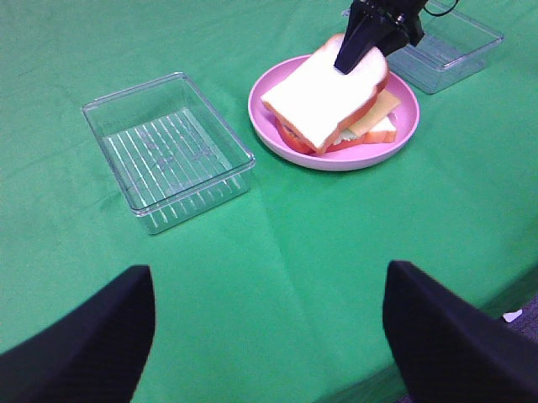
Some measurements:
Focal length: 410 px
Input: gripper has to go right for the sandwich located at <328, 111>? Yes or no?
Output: Yes.
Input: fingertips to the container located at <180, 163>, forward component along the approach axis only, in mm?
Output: The container located at <180, 163> is 370 millimetres ahead.
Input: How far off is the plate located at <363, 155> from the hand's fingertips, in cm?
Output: roughly 39.1 centimetres
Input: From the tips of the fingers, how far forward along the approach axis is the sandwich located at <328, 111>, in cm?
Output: About 36.2 centimetres, forward only.
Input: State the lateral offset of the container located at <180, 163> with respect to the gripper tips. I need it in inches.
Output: Close to 3.9 inches to the left.
